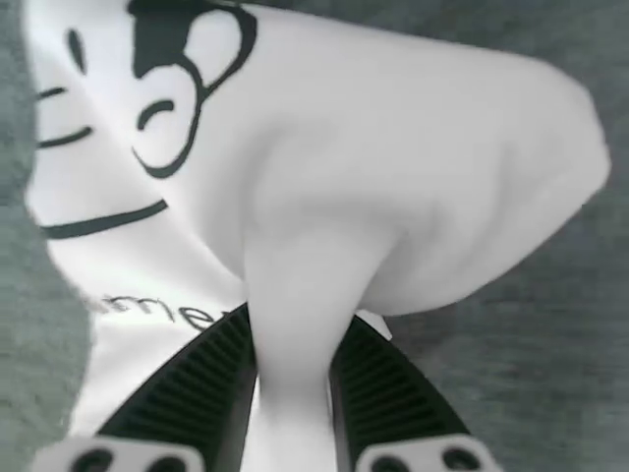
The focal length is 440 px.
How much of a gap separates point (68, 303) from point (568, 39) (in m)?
0.197

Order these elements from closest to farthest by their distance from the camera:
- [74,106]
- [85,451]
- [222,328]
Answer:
1. [85,451]
2. [222,328]
3. [74,106]

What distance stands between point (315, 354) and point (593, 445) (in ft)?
0.469

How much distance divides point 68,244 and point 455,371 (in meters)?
0.150

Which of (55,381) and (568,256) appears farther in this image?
(55,381)

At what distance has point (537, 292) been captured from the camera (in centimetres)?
16.2

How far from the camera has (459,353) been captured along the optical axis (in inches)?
6.81

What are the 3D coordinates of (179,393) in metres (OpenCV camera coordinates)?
(-0.029, 0.032, 0.089)

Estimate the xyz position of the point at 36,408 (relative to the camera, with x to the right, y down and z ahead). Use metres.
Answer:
(-0.126, 0.076, 0.194)

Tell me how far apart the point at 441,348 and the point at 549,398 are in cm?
5.0

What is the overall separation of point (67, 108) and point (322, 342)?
0.107 m

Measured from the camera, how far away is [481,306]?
0.542 feet

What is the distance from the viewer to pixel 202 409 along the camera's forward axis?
87 millimetres

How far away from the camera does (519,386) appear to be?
17.7cm

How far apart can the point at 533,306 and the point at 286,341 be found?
0.097 meters

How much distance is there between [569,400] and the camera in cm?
17.9

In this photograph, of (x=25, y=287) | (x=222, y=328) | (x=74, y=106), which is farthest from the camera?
(x=25, y=287)

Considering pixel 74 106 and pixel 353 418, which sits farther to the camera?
pixel 74 106

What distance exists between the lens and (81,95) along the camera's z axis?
0.137m

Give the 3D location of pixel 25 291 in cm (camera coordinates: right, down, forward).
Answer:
(-11.7, 2.1, 17.3)

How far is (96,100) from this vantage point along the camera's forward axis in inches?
5.40

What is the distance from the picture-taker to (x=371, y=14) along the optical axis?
0.131 m
